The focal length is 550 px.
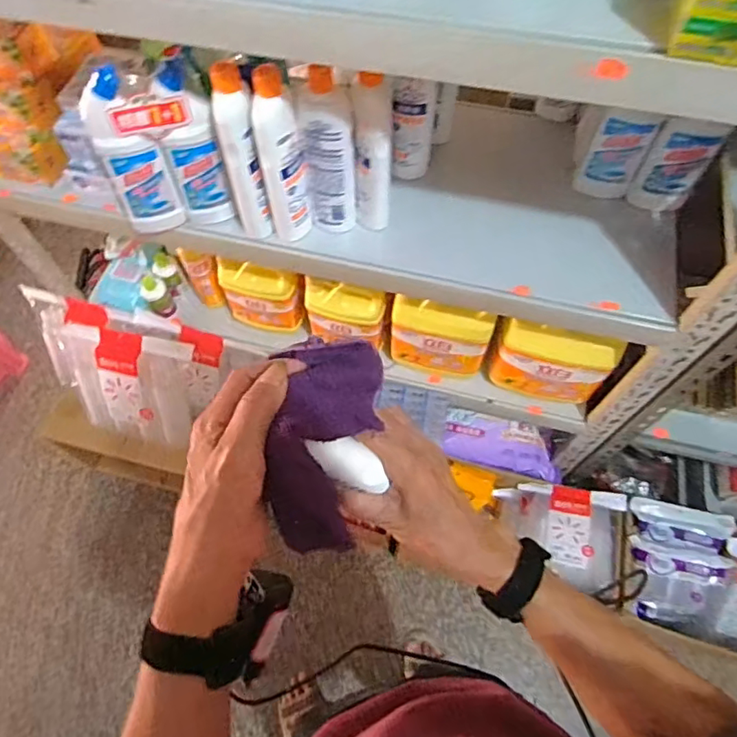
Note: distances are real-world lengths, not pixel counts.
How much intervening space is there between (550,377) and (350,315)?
37.4 centimetres

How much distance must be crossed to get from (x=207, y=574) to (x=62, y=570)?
1.379 metres

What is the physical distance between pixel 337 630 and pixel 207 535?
1.183m

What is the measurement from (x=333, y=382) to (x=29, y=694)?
142.2cm

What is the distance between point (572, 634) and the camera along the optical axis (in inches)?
16.72

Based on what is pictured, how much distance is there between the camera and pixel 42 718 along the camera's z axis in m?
1.284

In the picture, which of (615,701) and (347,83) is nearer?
(615,701)

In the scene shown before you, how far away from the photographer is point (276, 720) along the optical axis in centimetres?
127.2

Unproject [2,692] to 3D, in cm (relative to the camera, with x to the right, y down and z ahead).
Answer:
(-88.1, 77.8, 132.1)

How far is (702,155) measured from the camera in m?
0.749

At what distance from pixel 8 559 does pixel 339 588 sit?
2.942 ft

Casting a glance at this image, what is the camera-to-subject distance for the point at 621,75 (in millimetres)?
466

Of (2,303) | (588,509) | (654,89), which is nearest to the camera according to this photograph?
(654,89)

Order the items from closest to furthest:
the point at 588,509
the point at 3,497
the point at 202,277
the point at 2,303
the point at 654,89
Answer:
the point at 654,89
the point at 202,277
the point at 588,509
the point at 3,497
the point at 2,303

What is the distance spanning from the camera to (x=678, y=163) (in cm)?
77.2

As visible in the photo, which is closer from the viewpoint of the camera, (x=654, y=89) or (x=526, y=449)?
(x=654, y=89)

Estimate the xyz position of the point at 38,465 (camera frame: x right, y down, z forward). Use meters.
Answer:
(-0.974, 0.284, 1.598)

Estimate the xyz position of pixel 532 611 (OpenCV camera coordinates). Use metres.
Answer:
(0.125, 0.186, 0.432)

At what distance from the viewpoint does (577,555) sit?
45.36 inches

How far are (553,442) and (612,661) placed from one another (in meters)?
1.002

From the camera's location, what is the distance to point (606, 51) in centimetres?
45.9

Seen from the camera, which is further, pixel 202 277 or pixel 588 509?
pixel 588 509

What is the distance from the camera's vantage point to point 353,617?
1.406 meters
